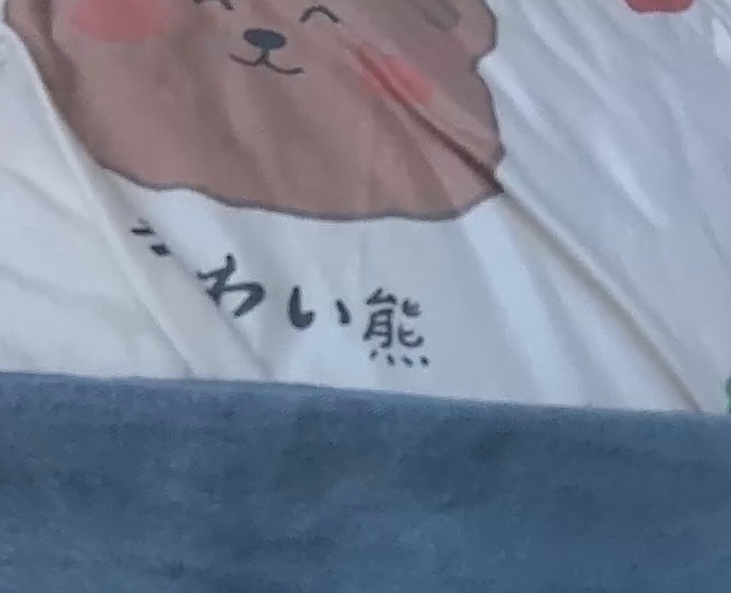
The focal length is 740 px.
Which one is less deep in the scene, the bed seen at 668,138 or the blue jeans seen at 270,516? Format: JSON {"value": "blue jeans"}
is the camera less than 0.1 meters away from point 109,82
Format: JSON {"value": false}
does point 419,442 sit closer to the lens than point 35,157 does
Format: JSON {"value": true}
